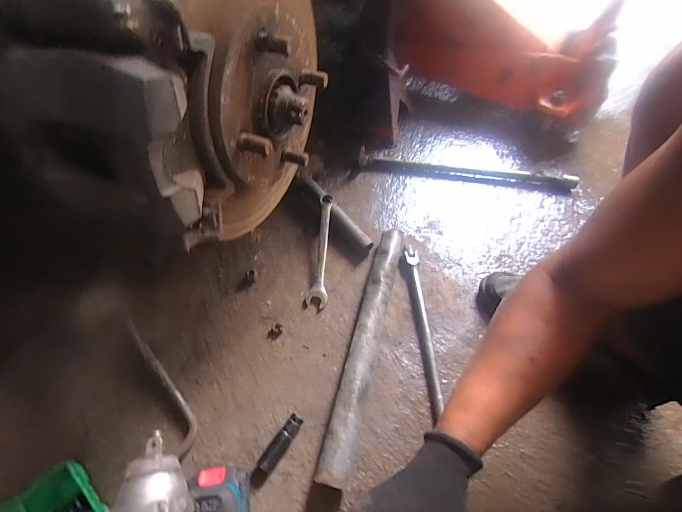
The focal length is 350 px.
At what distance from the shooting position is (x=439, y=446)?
11.98 inches

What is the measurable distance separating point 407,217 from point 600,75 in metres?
0.613

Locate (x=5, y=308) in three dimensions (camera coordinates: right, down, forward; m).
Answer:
(-0.496, 0.079, 0.495)

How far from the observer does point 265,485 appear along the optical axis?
44.2 centimetres

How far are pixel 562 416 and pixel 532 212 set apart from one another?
0.407 meters

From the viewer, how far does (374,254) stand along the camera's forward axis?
0.632 metres

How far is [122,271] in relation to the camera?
57.1cm

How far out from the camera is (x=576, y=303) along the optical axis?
1.041ft

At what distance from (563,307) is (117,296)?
2.069ft

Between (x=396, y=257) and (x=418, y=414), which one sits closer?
(x=418, y=414)

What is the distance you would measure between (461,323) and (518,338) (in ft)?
0.816

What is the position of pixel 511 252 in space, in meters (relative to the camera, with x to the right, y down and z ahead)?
(0.324, -0.006, 0.671)

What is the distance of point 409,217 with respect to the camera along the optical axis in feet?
2.337

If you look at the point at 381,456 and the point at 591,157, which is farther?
the point at 591,157

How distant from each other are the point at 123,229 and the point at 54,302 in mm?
151

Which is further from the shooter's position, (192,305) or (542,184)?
(542,184)

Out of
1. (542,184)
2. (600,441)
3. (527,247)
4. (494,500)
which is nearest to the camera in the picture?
(494,500)

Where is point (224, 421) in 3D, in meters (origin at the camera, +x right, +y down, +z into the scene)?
(-0.165, 0.235, 0.476)

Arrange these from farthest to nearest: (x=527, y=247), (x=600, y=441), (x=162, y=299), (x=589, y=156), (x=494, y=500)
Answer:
(x=589, y=156) > (x=527, y=247) > (x=162, y=299) > (x=600, y=441) > (x=494, y=500)

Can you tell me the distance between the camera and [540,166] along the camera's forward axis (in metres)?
0.817

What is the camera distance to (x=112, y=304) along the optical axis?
22.26 inches

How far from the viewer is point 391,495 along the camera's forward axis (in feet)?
0.923

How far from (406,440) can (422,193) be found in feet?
1.636
